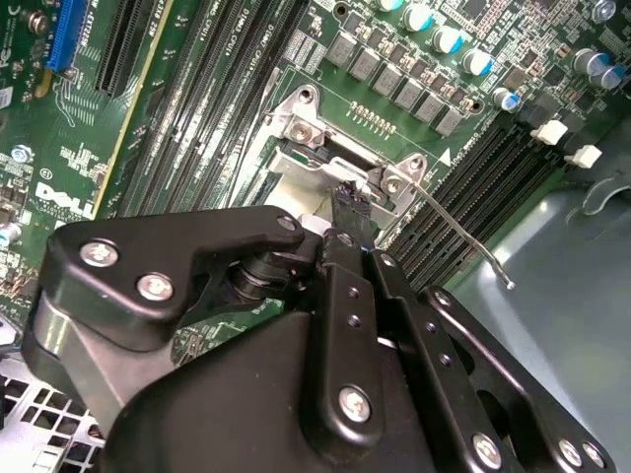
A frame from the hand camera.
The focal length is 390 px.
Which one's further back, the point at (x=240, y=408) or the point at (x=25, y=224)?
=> The point at (x=25, y=224).
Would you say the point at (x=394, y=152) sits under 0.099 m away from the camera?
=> No.
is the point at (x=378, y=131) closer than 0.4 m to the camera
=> Yes.
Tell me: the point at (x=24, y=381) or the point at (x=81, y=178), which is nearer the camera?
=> The point at (x=81, y=178).
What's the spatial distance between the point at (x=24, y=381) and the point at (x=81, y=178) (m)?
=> About 0.171 m.
